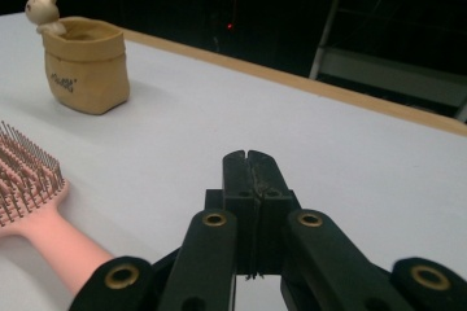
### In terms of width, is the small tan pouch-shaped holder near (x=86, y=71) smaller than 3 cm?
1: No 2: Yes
1

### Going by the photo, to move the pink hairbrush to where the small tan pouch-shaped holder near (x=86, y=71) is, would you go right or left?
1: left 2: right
2

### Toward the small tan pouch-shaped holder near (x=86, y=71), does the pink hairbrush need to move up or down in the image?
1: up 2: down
1

